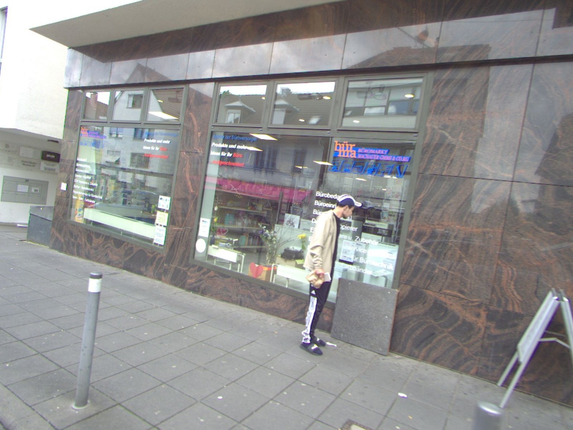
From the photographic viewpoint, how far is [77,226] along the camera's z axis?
7.57m

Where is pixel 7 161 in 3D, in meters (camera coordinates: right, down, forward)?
(-9.05, -1.67, 11.54)

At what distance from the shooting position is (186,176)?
5.85 m

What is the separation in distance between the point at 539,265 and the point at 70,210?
8.45 m

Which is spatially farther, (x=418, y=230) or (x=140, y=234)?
(x=140, y=234)

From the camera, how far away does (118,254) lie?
677cm

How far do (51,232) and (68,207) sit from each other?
1114mm

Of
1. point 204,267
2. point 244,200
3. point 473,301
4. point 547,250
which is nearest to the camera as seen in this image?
point 547,250

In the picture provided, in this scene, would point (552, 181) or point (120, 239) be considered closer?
point (552, 181)

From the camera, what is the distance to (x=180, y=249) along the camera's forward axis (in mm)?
5834

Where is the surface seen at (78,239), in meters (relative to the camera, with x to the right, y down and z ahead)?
(-4.39, 0.49, 7.46)

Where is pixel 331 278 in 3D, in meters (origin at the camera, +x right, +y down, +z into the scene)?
(0.48, 0.65, 3.73)

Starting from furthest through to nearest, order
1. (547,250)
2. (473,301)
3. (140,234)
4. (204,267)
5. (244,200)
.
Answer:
(244,200) → (140,234) → (204,267) → (473,301) → (547,250)

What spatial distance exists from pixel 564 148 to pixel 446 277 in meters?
1.57

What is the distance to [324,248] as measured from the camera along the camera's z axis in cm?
380

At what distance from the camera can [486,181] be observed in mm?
3578

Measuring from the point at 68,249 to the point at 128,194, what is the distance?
1.77 meters

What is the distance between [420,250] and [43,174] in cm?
1330

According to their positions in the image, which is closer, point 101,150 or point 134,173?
point 101,150

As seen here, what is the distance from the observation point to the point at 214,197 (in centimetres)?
597

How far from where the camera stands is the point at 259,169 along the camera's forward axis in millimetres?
12688

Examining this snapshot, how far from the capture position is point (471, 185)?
144 inches

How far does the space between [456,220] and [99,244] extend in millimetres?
6503
